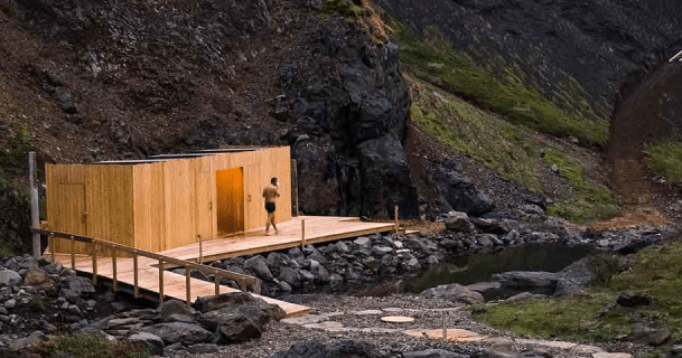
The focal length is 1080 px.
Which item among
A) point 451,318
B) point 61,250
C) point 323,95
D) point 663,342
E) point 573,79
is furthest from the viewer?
point 573,79

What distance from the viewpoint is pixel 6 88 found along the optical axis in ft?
125

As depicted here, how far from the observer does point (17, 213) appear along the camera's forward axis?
3202 centimetres

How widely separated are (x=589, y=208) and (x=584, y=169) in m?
6.26

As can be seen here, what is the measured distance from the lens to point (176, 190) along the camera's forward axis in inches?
1270

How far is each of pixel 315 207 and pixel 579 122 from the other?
30016mm

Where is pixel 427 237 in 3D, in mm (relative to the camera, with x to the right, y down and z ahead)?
(3378, 2303, 42113)

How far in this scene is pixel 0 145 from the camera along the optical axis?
34186 mm

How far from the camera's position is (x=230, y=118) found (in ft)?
143

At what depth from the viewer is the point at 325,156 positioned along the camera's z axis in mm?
44555

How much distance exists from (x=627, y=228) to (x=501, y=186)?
6.65 meters

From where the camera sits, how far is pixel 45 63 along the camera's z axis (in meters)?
41.1

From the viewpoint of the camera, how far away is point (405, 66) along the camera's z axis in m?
65.9

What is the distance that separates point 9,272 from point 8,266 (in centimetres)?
107

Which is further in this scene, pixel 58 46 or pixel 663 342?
pixel 58 46

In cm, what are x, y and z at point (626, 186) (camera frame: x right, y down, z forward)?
(1615, 41, 6042)

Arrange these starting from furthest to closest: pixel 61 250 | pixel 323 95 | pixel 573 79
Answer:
pixel 573 79 → pixel 323 95 → pixel 61 250

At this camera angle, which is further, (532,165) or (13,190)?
(532,165)

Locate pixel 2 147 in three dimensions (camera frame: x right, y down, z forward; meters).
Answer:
(-10.58, -0.99, 34.21)

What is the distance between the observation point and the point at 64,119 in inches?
1533

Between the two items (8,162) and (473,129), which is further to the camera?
(473,129)

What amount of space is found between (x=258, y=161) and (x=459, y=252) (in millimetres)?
9614

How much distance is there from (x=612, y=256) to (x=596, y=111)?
1773 inches
